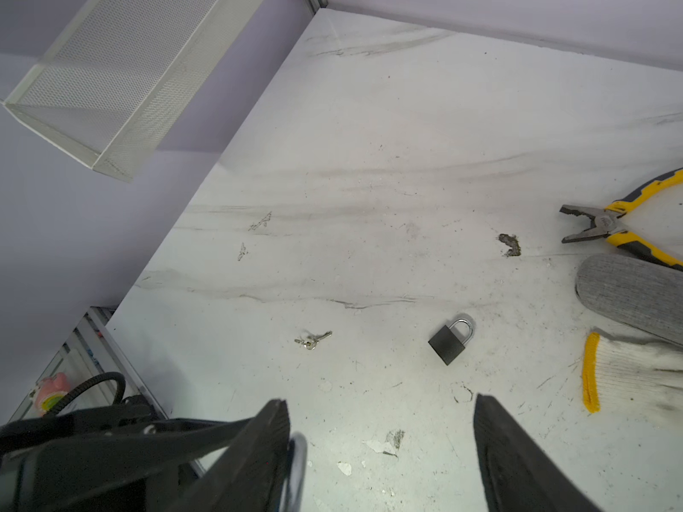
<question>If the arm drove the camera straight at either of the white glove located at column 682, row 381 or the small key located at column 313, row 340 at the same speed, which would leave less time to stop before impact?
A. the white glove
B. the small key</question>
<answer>A</answer>
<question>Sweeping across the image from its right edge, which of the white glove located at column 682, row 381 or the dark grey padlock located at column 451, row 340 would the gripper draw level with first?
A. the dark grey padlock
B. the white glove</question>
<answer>B</answer>
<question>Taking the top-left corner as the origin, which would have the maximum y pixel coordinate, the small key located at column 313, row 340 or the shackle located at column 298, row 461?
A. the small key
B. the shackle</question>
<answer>B</answer>
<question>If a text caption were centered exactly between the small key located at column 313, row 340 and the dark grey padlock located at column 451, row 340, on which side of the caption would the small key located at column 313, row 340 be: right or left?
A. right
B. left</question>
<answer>B</answer>
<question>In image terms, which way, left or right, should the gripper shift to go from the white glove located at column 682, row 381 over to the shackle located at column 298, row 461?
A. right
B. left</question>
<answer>B</answer>
